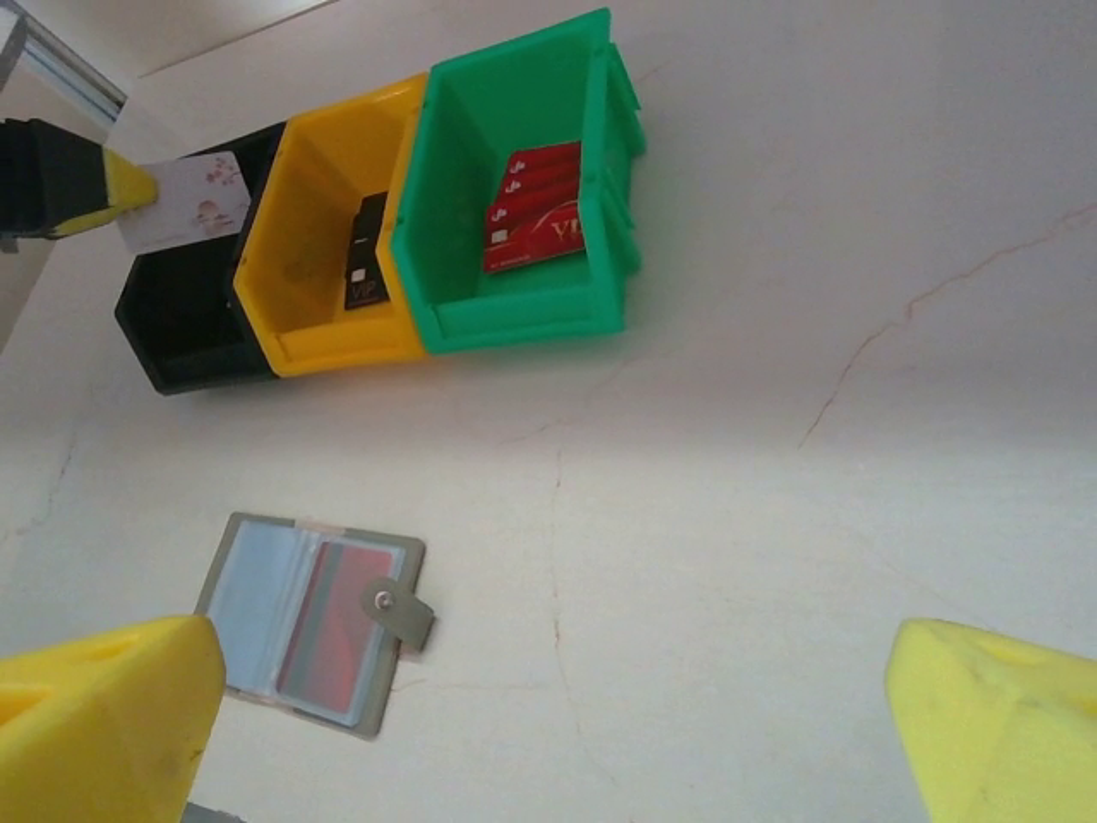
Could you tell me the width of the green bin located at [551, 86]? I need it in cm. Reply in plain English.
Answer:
The green bin located at [551, 86] is approximately 13.2 centimetres in width.
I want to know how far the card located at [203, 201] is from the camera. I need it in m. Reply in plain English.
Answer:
The range from the camera to the card located at [203, 201] is 0.450 metres.
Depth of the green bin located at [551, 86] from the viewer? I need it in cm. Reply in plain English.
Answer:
Along the camera's viewing axis, the green bin located at [551, 86] is 40.5 centimetres out.
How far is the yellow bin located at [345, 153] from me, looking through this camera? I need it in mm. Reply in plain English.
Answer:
The estimated depth of the yellow bin located at [345, 153] from the camera is 478 millimetres.
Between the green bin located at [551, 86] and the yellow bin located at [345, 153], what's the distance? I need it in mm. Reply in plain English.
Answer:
A string stretched from the green bin located at [551, 86] to the yellow bin located at [345, 153] would measure 164 millimetres.
